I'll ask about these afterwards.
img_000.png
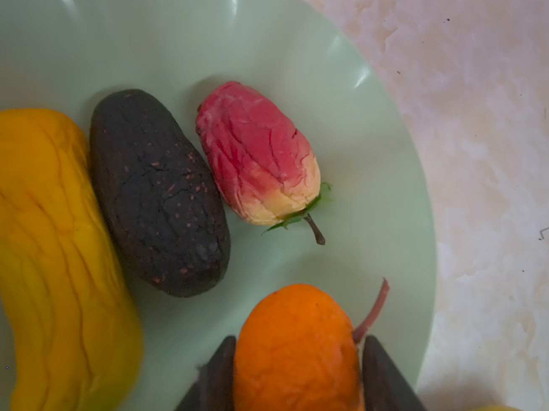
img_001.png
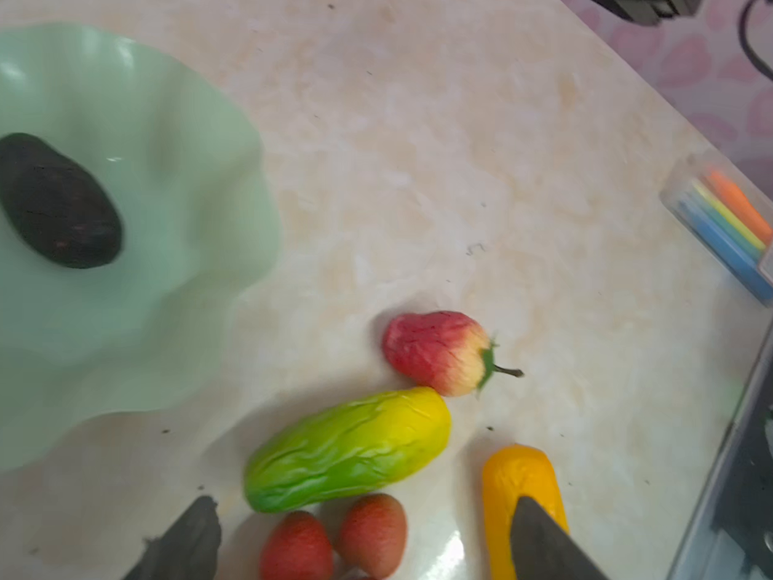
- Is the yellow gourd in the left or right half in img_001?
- Right.
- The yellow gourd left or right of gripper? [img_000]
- Left.
